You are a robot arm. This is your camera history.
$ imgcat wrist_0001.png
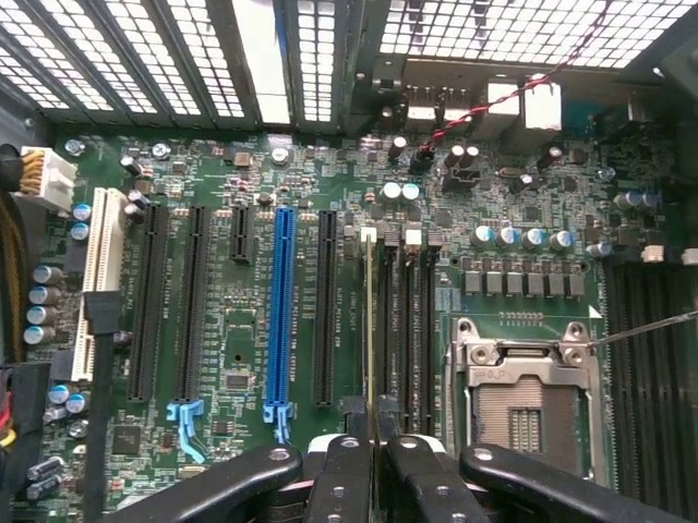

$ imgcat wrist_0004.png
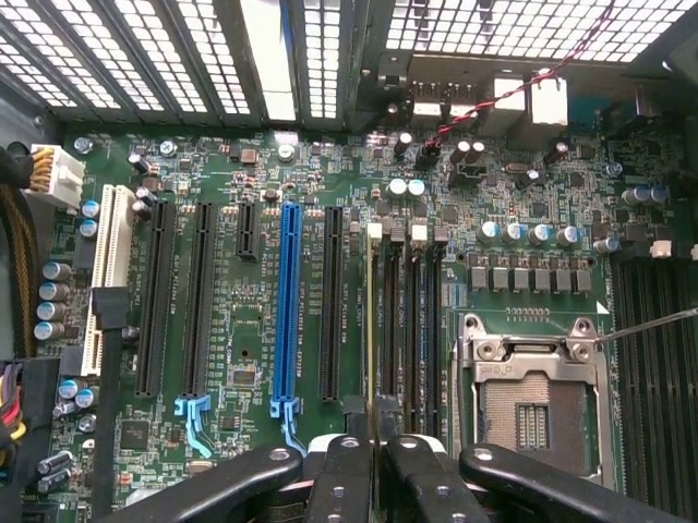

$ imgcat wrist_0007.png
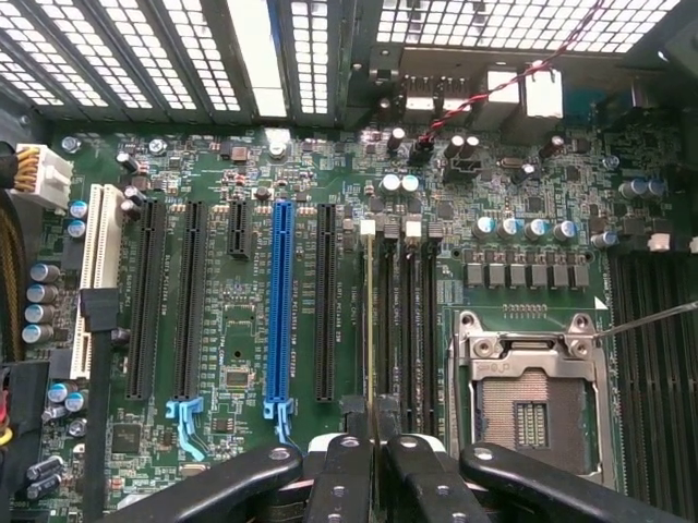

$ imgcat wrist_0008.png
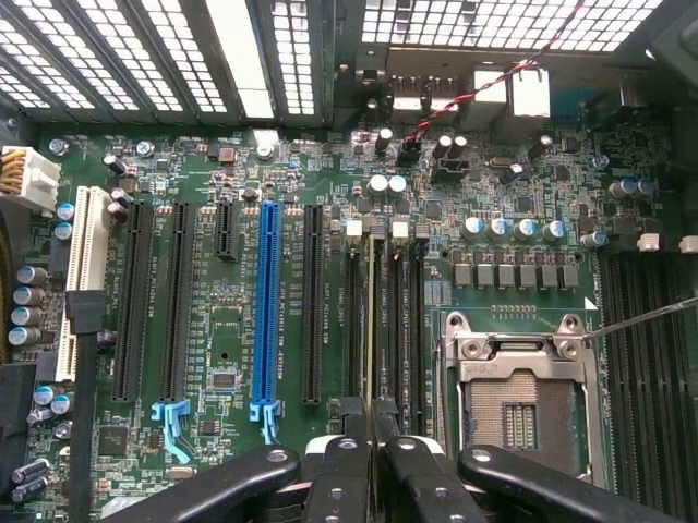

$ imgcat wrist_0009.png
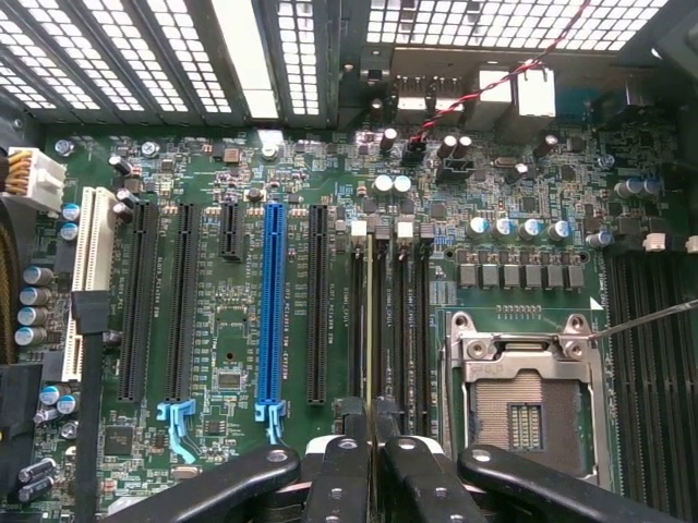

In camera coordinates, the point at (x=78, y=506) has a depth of 178 mm.
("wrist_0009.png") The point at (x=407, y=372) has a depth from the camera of 195 mm.
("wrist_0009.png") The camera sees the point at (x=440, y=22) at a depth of 170 mm.
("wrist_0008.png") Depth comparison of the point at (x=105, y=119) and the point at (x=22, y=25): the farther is the point at (x=105, y=119).
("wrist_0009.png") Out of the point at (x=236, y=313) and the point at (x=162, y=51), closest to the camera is the point at (x=162, y=51).
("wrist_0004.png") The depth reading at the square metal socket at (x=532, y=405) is 199 mm.
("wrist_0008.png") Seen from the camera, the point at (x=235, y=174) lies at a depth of 210 mm.
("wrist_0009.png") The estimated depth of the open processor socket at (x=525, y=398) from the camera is 194 mm.
